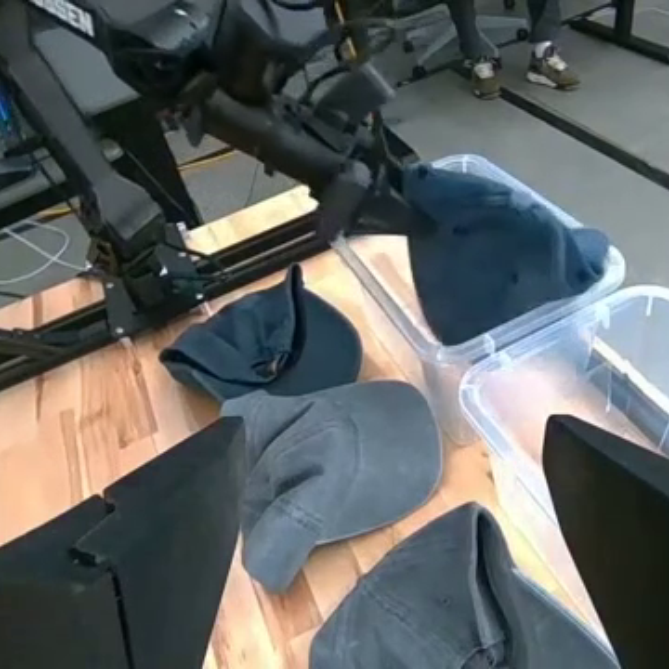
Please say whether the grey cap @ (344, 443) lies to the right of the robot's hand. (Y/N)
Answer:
N
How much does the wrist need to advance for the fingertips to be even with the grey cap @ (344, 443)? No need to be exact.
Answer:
35 centimeters
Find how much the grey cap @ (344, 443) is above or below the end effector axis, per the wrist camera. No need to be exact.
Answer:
21 centimeters down
